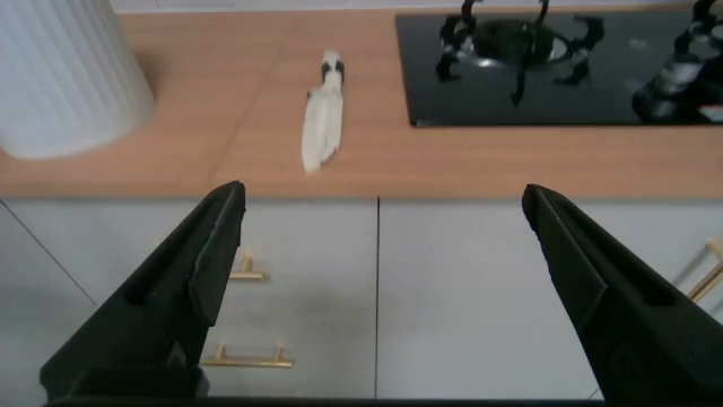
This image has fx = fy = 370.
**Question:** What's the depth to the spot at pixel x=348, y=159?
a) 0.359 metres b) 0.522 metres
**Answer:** a

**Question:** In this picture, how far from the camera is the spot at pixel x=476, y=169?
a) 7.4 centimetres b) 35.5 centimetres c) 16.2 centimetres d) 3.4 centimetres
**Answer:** b

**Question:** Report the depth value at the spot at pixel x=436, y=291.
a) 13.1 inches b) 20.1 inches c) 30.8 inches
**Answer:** b

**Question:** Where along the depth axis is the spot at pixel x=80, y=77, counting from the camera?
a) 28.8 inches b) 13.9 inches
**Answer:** b

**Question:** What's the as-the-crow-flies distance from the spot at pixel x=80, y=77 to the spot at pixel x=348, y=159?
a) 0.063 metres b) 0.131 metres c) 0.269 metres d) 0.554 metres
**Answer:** c

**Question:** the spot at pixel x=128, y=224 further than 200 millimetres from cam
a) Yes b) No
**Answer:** a

